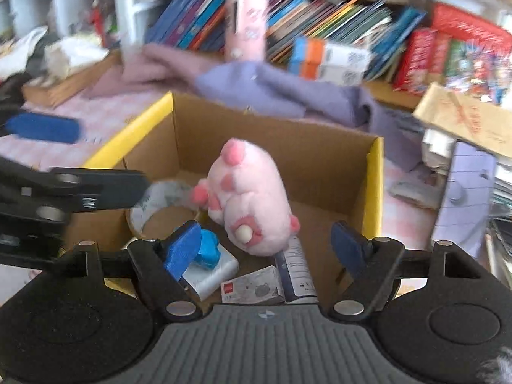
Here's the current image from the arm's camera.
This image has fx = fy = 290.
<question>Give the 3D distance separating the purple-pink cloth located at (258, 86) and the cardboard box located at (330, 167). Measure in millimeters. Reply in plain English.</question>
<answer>As the crow flies, the purple-pink cloth located at (258, 86) to the cardboard box located at (330, 167) is 246 mm.</answer>
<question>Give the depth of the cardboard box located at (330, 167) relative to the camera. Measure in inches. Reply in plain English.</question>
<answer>From the viewpoint of this photo, the cardboard box located at (330, 167) is 11.8 in away.</answer>
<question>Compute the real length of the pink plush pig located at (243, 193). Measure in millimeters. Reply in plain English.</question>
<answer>End to end, the pink plush pig located at (243, 193) spans about 97 mm.</answer>
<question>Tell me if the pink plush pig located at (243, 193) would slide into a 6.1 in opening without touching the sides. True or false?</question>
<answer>true</answer>
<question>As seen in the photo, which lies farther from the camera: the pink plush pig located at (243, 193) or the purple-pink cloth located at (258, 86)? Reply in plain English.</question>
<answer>Between the pink plush pig located at (243, 193) and the purple-pink cloth located at (258, 86), the more distant from the lens is the purple-pink cloth.</answer>
